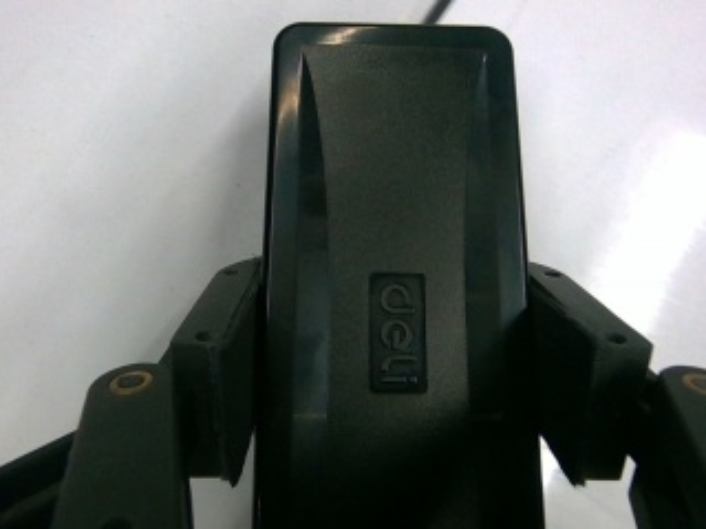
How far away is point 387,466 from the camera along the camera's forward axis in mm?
74

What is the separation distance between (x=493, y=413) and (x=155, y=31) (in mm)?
137

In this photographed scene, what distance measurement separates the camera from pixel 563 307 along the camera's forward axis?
0.075 meters

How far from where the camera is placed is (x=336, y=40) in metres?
0.088

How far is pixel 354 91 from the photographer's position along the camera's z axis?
8.6 centimetres

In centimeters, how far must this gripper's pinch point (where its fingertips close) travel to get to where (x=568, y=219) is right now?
5.2

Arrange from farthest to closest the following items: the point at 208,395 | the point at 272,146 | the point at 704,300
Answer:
the point at 704,300 → the point at 272,146 → the point at 208,395

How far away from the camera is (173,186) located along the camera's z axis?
0.427 feet

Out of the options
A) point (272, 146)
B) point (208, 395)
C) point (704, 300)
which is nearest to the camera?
point (208, 395)

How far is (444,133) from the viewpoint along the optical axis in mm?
84

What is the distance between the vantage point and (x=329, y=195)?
82mm

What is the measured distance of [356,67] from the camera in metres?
0.087

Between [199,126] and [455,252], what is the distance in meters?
0.088

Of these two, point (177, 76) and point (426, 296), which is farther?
point (177, 76)

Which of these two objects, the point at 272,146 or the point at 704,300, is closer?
the point at 272,146

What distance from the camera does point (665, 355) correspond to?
0.385 feet

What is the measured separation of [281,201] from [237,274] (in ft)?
0.053

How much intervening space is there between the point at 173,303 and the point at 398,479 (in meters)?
0.078

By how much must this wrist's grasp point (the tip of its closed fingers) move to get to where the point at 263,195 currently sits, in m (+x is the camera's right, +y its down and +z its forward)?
(-0.032, -0.026, 0.016)

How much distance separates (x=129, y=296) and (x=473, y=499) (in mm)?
97

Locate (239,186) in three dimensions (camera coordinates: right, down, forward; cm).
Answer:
(-3.1, -2.1, 13.0)

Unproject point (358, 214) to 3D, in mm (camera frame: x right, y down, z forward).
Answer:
(1, -8, 82)

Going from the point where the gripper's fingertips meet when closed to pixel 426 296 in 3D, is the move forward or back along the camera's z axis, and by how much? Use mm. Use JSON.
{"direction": "back", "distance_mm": 35}

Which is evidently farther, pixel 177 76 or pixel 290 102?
pixel 177 76

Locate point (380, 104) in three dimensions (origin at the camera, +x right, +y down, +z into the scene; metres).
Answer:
(0.005, -0.028, 0.085)

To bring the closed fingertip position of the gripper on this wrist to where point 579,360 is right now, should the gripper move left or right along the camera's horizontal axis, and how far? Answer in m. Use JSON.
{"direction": "right", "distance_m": 0.025}

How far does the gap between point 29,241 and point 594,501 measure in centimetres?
15.4
